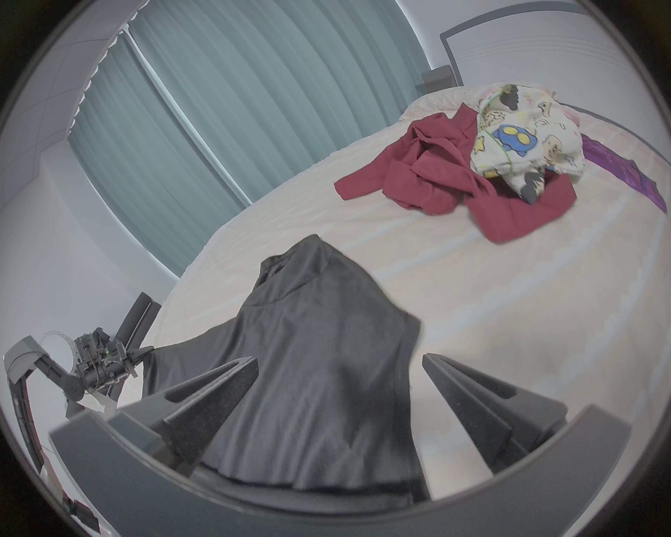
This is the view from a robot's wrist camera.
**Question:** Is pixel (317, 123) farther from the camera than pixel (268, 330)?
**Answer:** Yes.

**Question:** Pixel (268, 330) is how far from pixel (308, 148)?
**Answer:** 139.4 cm.

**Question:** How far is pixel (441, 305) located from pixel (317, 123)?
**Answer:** 144.7 cm.

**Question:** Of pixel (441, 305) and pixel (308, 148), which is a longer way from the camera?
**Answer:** Pixel (308, 148).

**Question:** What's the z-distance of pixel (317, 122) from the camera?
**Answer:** 107.9 cm.

